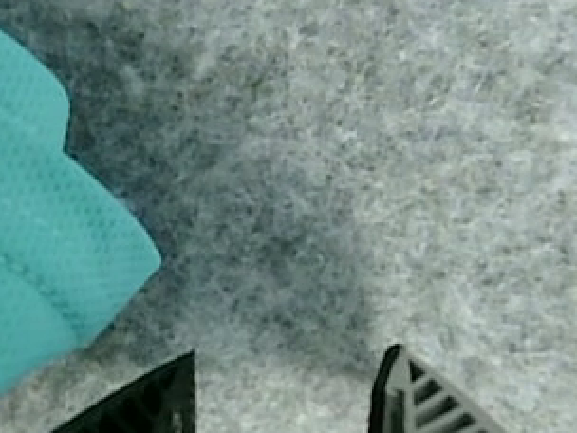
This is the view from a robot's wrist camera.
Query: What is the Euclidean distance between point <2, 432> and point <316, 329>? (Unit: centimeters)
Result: About 4.9 centimeters
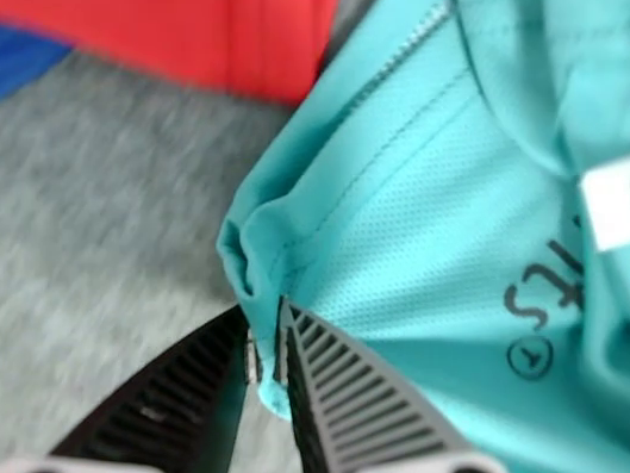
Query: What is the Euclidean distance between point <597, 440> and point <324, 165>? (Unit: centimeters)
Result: About 10.2 centimeters
